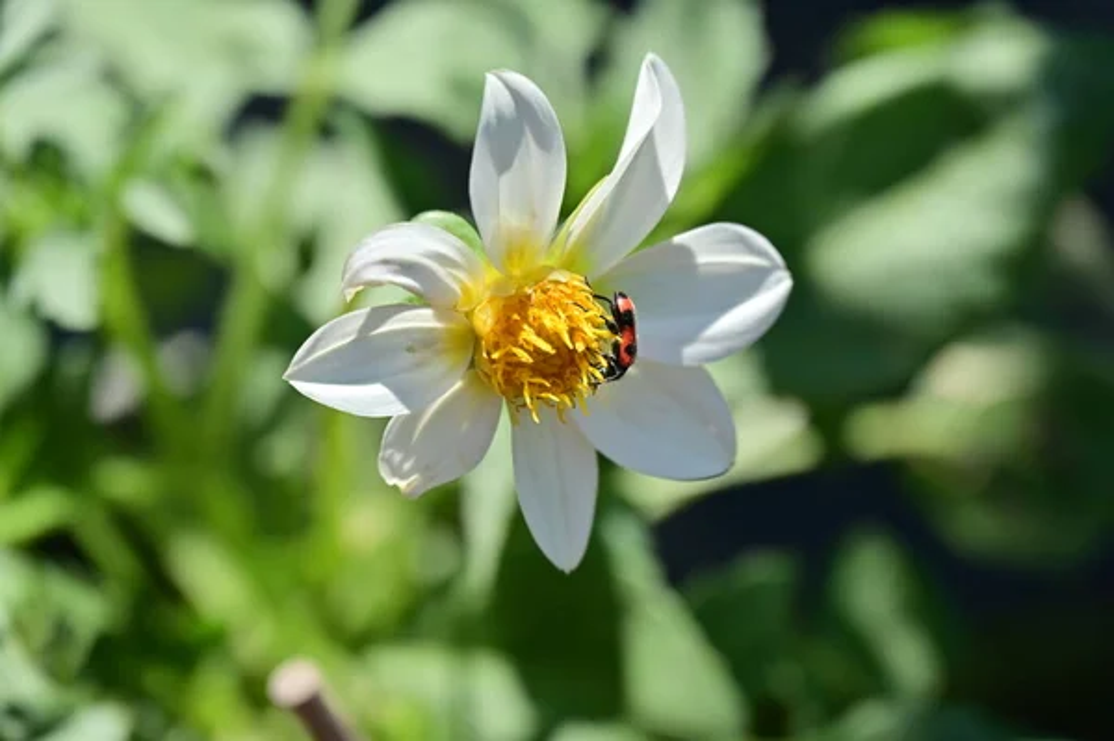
The white petal at 634,177 is how far from the camera? Answer: 32.3 cm.
Ignore everything else; how wide is the white flower? Answer: 6.2 cm.
Ignore everything else; how wide is the flower disc florets? Answer: 2.0 cm.
what depth is the white flower at Answer: 33.9 cm.
i need the depth for the blurred leaf at 940,236 Answer: 43.8 cm.
dist the flower disc florets at 543,342 to the white flower at 550,320? Answer: 0.5 cm.
